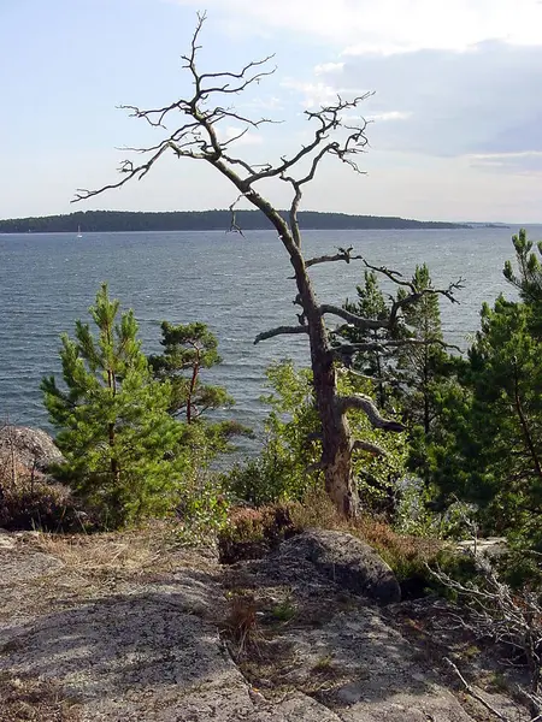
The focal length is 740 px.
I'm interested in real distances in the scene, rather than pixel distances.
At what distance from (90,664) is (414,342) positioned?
9112 mm

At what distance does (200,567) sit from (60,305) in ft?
227

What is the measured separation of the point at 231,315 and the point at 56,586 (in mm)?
57741

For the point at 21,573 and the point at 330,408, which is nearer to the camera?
the point at 21,573

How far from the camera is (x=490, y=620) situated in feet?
18.4

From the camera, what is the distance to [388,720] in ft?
19.5

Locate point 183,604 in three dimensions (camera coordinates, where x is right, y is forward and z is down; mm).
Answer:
(-917, 7734, 2562)

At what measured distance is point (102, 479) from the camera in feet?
50.5

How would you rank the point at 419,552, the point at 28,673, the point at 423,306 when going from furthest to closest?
the point at 423,306 → the point at 419,552 → the point at 28,673

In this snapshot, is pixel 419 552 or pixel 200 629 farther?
pixel 419 552

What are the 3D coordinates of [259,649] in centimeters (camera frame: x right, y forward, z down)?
(-11, 700, 274)

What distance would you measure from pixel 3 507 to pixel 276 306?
195 ft

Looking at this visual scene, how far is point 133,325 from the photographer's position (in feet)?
53.7

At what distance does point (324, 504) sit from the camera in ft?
36.4

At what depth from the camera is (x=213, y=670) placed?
6441 millimetres

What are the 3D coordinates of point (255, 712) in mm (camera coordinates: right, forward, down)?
(-120, 5883, 2815)

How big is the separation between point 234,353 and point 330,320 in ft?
22.9

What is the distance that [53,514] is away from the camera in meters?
13.2

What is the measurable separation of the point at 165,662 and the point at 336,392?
8.34 meters

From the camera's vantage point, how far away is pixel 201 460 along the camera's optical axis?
17.3 meters

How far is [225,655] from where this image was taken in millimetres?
6773

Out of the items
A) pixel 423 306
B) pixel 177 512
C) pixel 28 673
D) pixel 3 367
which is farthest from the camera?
pixel 3 367

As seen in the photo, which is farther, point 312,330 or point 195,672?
point 312,330
